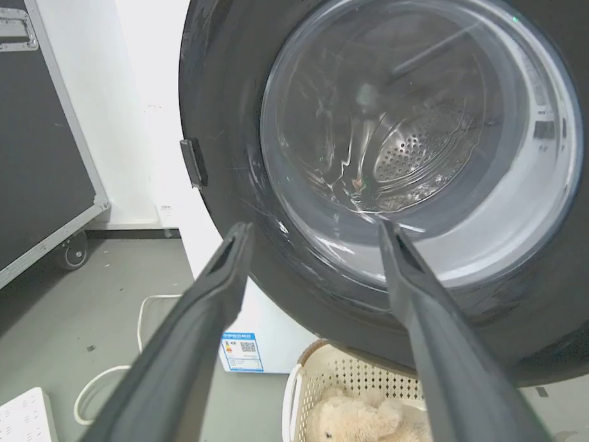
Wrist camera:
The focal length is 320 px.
distance from the spot at pixel [112, 267] to the spot at pixel [135, 234], in inches?
Answer:
6.9
Work out whether the spot at pixel [430, 198] or the spot at pixel [112, 267] is the more distant one.
Answer:
spot at pixel [112, 267]
Which one is more in the foreground, the spot at pixel [74, 387] or the spot at pixel [245, 326]?
Answer:
spot at pixel [245, 326]
Depth of the spot at pixel [155, 288] from the viewer, in inches?
Answer:
38.5
What's the distance to the spot at pixel [135, 234] from the camera position, in inches?
Answer:
49.2
Distance of the spot at pixel [122, 135] from the lens, in inches?
Answer:
41.2
How far do you reckon the spot at pixel [155, 288] is from the spot at pixel [430, 198], in inches?
Answer:
33.4
